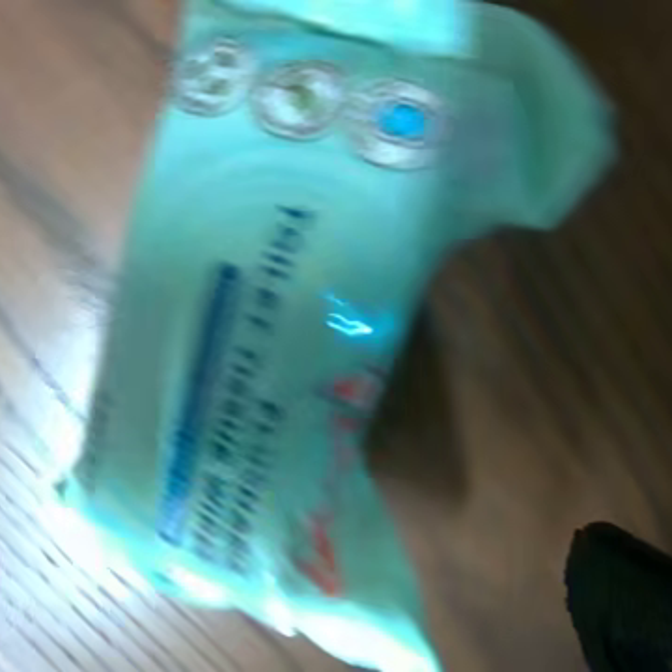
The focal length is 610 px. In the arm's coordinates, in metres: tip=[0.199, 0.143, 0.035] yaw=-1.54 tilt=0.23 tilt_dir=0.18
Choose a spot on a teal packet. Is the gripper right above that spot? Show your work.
Teal packet: at (383, 127)
Where the gripper would land: (273, 551)
Gap right in the picture ≈ 0.014 m
Gap up in the picture ≈ 0.064 m
Picture right, in the arm's axes = (cos(yaw), sin(yaw)) = (cos(-1.54), sin(-1.54)) = (0.031, -1.000)
Picture up, in the arm's axes = (-sin(yaw), cos(yaw)) = (1.000, 0.031)
Move = gap right × picture right + gap up × picture up = 0.014 × (0.031, -1.000) + 0.064 × (1.000, 0.031) = (0.064, -0.012) m
Goal = tip + move = (0.199, 0.143) + (0.064, -0.012) = (0.263, 0.131) m
Length of the move = √(0.064² + (-0.012)²) = 0.065 m
Lined up (within 0.02 m)? 0.065 ≥ 0.02, so no
